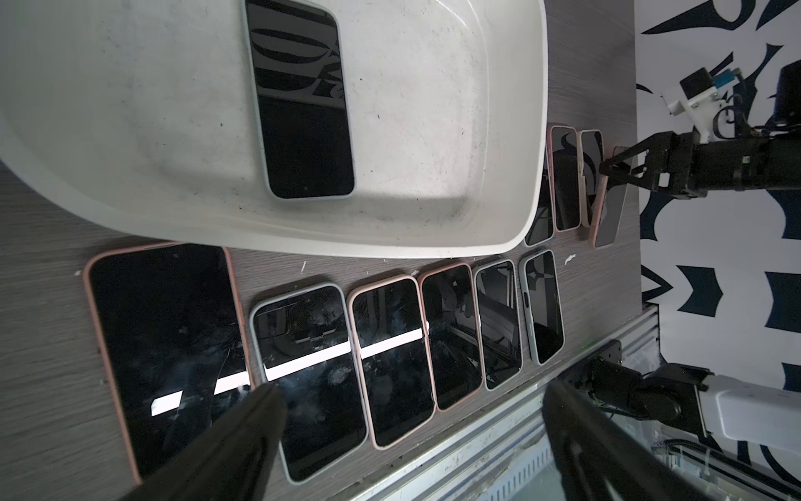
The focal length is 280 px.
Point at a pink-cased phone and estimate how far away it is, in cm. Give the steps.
Position in the image: (368, 287)
Opposite edges: (381, 280), (404, 438)
Size in pixels = sqrt((404 - 381)**2 + (438 - 280)**2) = 160 px
Real size ~ 15.7 cm
Distance from the camera = focal length * real size / size in pixels = 280 * 15.7 / 160 = 27.5 cm
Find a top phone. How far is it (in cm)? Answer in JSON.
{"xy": [563, 153], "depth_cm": 43.5}
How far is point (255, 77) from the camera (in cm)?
21.4
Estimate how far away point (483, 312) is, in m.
0.35
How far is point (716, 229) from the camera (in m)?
0.55
